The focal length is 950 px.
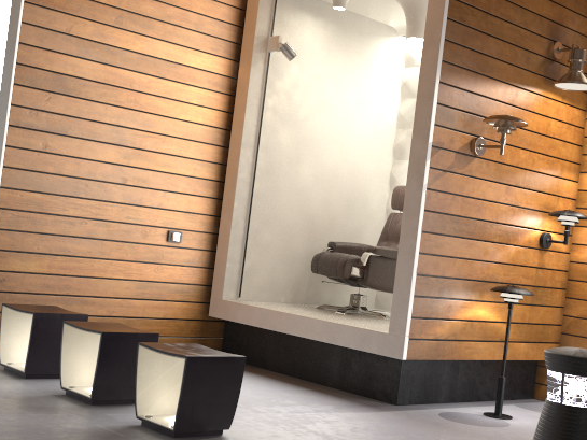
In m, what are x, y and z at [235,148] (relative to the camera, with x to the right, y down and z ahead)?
(-0.44, -0.54, 7.30)

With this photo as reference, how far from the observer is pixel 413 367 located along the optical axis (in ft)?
20.2

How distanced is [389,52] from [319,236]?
5.74 ft

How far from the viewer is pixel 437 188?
5.94 metres

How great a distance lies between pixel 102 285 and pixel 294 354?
4.70ft

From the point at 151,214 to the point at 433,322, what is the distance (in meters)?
2.26

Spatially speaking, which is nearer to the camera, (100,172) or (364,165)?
(100,172)

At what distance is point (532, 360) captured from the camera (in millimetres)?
7035

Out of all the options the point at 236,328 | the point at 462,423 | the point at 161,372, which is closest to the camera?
the point at 161,372

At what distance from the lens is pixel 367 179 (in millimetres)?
8170

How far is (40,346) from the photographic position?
5562 millimetres

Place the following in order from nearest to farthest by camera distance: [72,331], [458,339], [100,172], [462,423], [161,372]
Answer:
[161,372]
[72,331]
[462,423]
[458,339]
[100,172]

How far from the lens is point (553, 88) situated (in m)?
6.69

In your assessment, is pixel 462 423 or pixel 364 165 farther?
pixel 364 165

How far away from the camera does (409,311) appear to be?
230 inches

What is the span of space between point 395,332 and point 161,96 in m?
2.51

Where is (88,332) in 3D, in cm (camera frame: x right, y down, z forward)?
(-112, 62, 534)

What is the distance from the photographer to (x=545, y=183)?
264 inches

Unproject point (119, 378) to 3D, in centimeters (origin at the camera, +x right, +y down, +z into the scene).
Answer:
(-91, 83, 504)

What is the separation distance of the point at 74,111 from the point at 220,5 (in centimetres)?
147

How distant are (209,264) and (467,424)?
255cm

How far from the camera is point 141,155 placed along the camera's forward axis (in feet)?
22.7

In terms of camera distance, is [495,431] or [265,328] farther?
[265,328]
